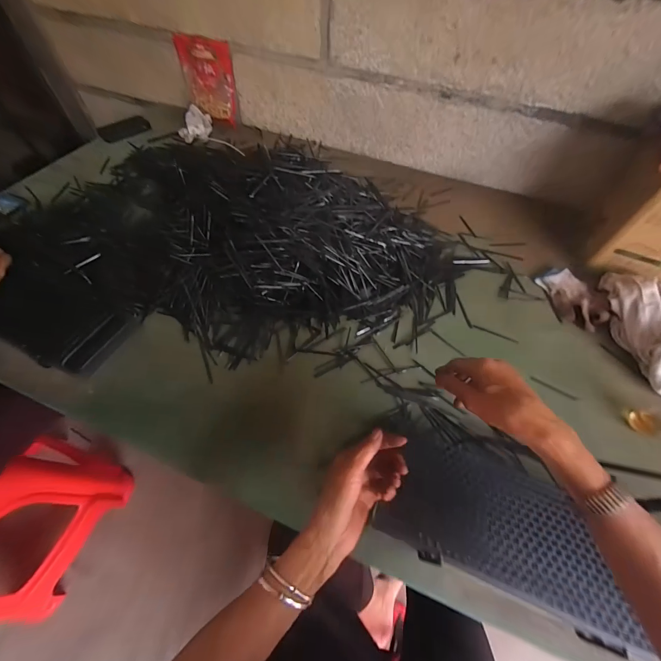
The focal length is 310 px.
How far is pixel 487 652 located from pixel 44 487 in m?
0.984

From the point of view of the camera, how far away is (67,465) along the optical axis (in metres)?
0.789

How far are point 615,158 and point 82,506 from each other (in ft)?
5.332

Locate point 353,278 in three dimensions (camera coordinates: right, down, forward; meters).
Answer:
(0.051, -0.119, 0.692)

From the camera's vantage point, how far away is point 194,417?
590mm

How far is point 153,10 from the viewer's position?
0.911 metres

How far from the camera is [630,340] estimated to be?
64.3cm

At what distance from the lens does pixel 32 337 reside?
1.720 ft

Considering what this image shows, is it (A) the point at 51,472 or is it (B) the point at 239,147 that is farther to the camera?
(B) the point at 239,147

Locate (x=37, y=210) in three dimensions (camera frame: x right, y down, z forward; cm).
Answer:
(-74.4, -30.6, 77.6)

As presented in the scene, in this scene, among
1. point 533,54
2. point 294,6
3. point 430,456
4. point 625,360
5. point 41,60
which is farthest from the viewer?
point 41,60

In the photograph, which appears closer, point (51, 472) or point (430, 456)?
point (430, 456)

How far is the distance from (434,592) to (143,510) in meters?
0.919

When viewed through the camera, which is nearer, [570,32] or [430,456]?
[430,456]

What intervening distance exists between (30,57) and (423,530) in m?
1.867

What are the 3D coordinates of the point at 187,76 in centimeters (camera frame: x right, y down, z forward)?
(-47.6, -84.4, 101.4)

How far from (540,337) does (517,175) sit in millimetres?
539

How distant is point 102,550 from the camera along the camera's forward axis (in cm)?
88.4

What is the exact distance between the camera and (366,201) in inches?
26.68

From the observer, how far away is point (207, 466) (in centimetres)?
60.8

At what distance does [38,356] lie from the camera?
533 millimetres

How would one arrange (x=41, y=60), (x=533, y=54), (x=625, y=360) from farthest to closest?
(x=41, y=60) > (x=533, y=54) > (x=625, y=360)

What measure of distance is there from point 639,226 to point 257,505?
99.9 centimetres
